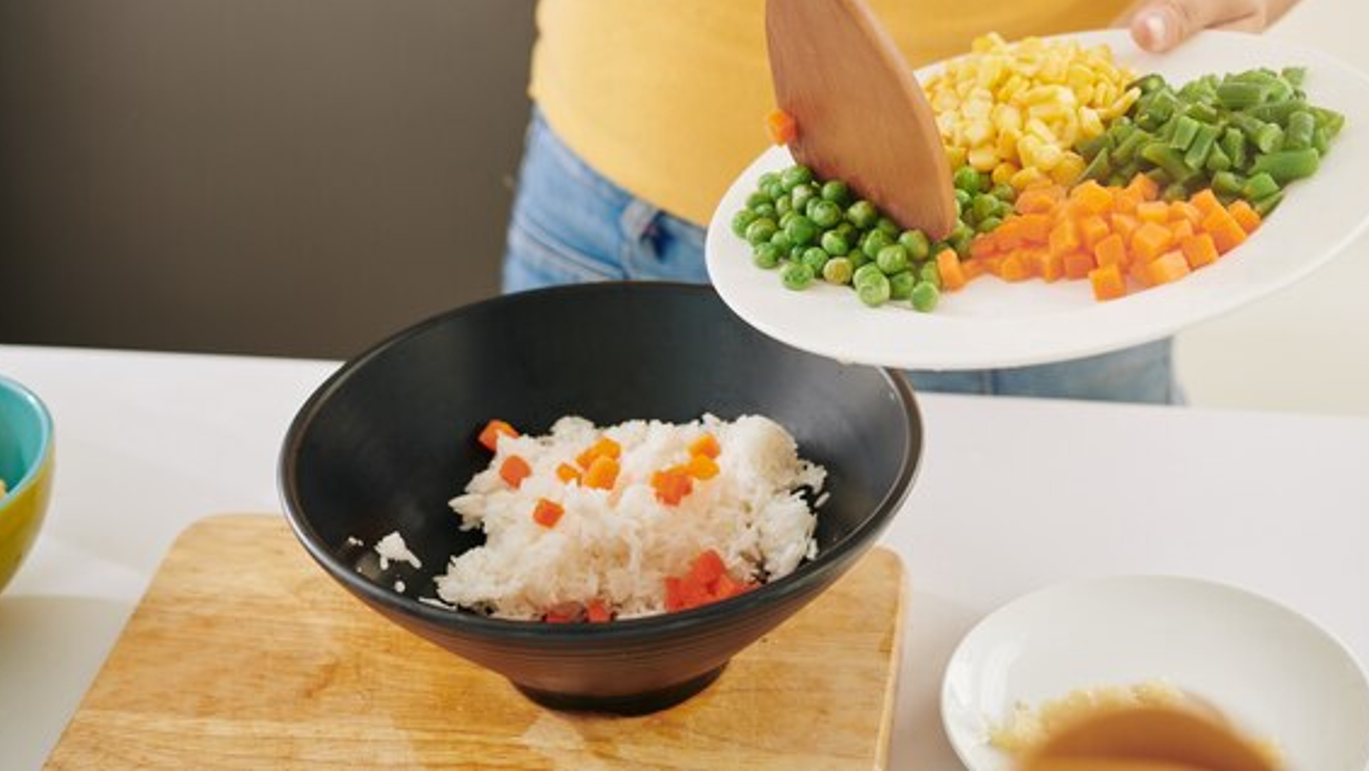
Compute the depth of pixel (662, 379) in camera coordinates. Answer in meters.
1.087 meters.
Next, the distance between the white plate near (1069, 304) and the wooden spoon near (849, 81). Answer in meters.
0.119 meters.
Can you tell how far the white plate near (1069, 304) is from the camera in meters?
0.938 meters.
